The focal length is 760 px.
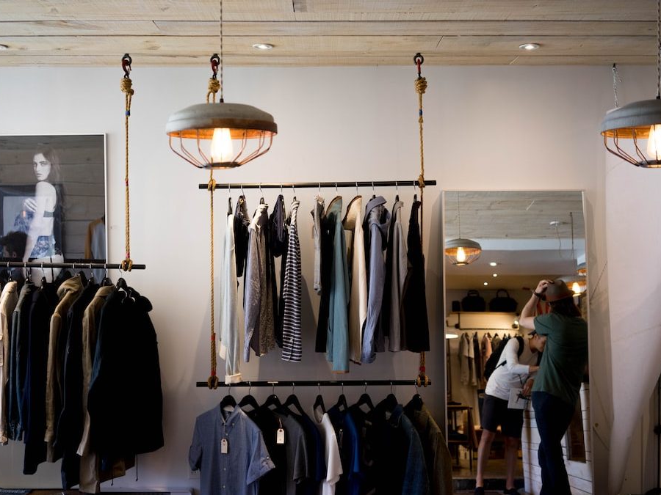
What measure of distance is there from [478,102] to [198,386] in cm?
224

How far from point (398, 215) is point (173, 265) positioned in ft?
4.41

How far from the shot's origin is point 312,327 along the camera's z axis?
4254 millimetres

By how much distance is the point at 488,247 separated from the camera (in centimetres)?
423

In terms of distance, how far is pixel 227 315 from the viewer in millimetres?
3829

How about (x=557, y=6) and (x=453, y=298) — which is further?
(x=453, y=298)

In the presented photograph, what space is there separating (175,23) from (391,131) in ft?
4.48

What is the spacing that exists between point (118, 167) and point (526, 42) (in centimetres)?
235

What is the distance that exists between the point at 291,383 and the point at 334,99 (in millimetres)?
1621

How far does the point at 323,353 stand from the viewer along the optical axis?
4.29m

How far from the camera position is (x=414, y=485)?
3650 millimetres

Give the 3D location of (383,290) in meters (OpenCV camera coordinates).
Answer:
(0.26, 0.22, 3.79)

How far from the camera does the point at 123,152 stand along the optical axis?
14.3ft

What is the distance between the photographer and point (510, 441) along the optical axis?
4.20 m

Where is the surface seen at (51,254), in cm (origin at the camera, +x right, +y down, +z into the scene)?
(-159, 4, 433)

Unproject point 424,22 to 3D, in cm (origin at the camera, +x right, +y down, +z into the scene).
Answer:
(45, -107, 363)

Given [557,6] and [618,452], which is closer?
[557,6]

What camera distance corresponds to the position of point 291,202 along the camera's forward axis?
14.1 ft

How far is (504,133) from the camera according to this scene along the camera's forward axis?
172 inches

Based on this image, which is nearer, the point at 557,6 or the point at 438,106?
the point at 557,6

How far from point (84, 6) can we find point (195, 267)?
1.54 meters
